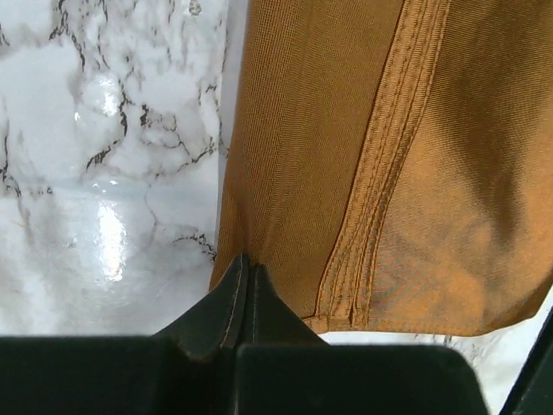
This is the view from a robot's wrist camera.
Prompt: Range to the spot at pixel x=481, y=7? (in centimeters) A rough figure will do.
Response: 15 centimeters

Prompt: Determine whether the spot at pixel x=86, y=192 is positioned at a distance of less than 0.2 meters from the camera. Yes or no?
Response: yes

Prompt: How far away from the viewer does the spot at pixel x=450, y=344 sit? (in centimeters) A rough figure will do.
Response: 22 centimeters

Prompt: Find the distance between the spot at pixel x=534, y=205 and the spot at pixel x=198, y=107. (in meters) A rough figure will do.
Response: 0.16 meters

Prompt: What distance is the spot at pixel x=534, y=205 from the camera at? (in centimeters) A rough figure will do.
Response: 19 centimeters

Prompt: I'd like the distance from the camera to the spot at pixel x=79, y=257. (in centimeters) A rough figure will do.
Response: 14 centimeters

